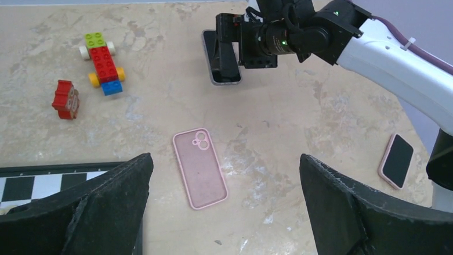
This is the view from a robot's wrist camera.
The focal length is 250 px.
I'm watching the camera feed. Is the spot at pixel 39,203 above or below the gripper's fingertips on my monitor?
The spot at pixel 39,203 appears below the gripper's fingertips in the picture.
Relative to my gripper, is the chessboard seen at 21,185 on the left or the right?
It's left for the chessboard seen at 21,185.
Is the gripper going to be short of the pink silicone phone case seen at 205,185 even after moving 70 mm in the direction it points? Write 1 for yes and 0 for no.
1
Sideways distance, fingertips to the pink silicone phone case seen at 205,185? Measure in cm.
I'd say 5.7 cm to the left.
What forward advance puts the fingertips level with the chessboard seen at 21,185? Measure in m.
0.094 m ahead.
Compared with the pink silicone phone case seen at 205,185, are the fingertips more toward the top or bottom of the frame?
The fingertips are nearer the top of the frame than the pink silicone phone case seen at 205,185.
